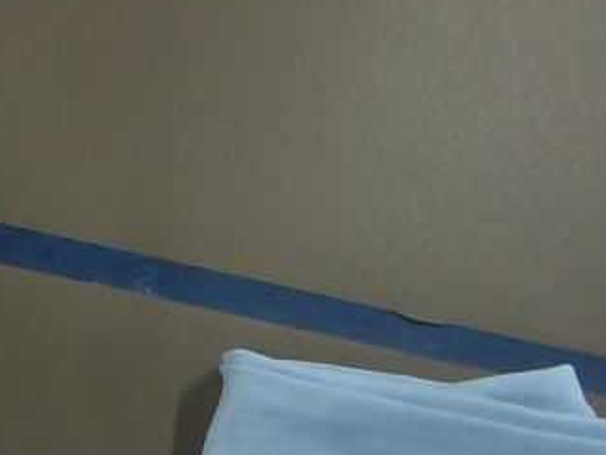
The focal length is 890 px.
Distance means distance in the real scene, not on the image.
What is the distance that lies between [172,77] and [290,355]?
8.0 cm

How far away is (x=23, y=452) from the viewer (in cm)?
20.1

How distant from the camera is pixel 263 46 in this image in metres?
0.245

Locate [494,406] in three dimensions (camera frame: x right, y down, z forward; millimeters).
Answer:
(45, 43, 220)

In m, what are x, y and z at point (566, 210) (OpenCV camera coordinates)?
(0.072, -0.005, 0.254)

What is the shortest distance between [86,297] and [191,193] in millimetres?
38

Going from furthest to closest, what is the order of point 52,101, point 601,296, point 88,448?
point 601,296
point 52,101
point 88,448

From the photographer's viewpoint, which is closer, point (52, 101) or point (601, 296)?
point (52, 101)

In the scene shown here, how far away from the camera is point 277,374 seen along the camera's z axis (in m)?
0.212

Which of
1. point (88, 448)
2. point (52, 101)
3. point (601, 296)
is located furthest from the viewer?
point (601, 296)

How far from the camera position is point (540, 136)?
0.849 feet

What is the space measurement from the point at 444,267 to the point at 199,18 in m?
0.095

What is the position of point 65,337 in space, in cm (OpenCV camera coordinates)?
(-5.7, 2.7, 21.0)

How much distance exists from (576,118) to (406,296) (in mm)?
76

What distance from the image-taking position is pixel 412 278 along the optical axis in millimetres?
236

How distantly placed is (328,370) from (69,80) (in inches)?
3.94

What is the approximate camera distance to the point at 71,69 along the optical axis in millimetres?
229

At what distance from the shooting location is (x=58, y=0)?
23.3 centimetres

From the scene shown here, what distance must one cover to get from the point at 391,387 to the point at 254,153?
70 mm

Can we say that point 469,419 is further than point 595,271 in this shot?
No

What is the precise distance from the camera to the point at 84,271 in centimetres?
21.5

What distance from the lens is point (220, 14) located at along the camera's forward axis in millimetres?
244
